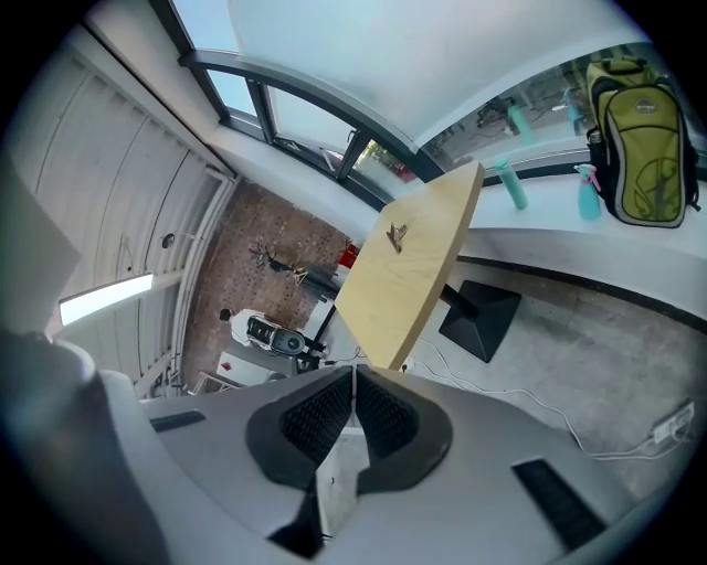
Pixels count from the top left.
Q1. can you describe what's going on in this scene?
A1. it's a wide fisheye view of a room with white walls, a concrete floor and large dark-framed windows, with a gripper's black jaws at the bottom. a light wooden table on a black base stands in the middle with a small brownish item on it. a backpack and a couple of bottles are on the window ledge, and there's some equipment near a brick wall in the background.

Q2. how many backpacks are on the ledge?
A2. just one

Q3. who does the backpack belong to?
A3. can't tell from the photo who owns it.

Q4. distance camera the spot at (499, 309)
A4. About 75.6 centimetres from the camera.

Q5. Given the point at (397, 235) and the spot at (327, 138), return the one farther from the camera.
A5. The spot at (327, 138) is deeper.

